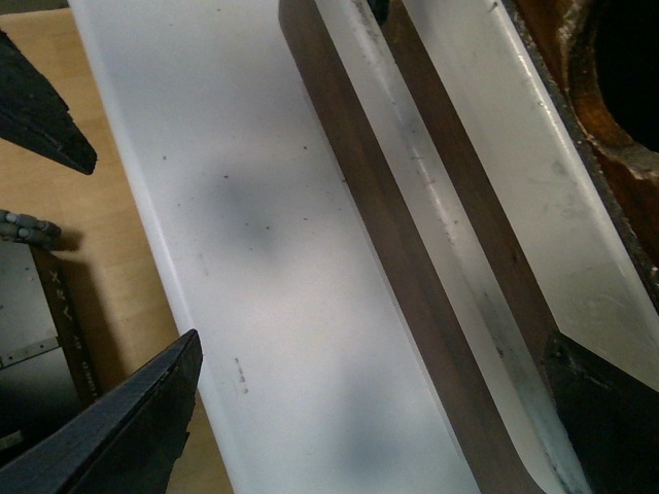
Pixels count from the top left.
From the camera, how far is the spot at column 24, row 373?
The depth is 70.2cm.

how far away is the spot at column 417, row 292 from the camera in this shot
The depth is 21.8cm.

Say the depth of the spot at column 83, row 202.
The spot at column 83, row 202 sits about 93.8cm away.

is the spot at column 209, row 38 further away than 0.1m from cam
yes

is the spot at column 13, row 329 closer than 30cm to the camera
no

